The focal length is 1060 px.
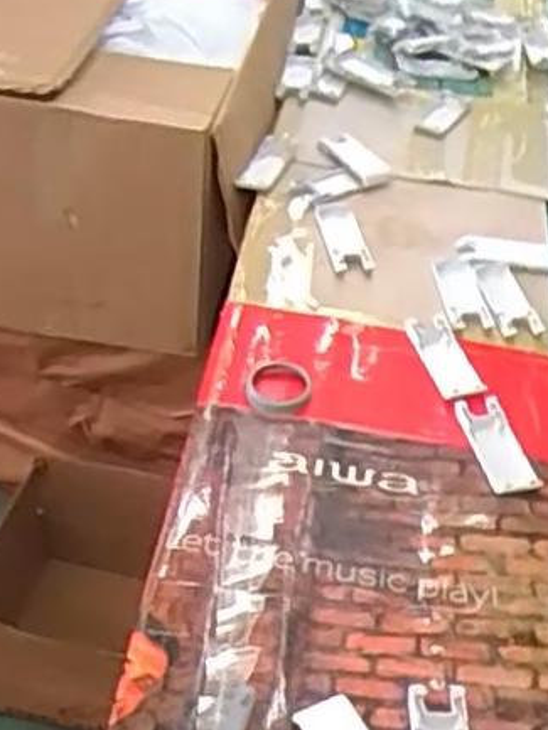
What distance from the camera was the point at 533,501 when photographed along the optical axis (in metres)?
0.865

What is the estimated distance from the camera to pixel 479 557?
82.9 cm

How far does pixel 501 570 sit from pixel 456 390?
189 millimetres

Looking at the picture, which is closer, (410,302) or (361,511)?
(361,511)

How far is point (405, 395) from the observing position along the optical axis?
94.4 cm

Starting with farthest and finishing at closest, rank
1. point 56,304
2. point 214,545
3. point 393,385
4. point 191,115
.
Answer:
point 56,304, point 191,115, point 393,385, point 214,545

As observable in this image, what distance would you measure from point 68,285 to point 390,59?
0.508 m

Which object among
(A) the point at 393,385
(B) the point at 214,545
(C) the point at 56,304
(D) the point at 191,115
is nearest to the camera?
(B) the point at 214,545

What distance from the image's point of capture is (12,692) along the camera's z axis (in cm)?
141.6

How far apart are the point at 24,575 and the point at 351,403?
2.998 feet

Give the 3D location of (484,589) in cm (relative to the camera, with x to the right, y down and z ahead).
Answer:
(16.1, 17.2, 80.5)

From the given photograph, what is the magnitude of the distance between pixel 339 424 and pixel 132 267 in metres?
0.454

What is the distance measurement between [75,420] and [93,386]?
116 mm

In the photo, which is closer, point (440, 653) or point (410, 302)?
point (440, 653)

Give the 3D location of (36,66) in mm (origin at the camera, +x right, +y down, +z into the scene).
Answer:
(-256, -321, 1161)

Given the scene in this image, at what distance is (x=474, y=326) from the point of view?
102.5 centimetres

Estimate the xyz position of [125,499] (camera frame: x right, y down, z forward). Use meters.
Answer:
(-0.210, 0.191, 1.494)

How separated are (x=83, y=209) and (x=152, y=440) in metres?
0.433

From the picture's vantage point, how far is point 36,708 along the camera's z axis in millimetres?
1430

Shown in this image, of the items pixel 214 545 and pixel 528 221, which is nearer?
pixel 214 545

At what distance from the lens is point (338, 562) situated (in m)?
0.816

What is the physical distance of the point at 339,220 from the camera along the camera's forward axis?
112.7cm

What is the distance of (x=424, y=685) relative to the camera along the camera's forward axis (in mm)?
731
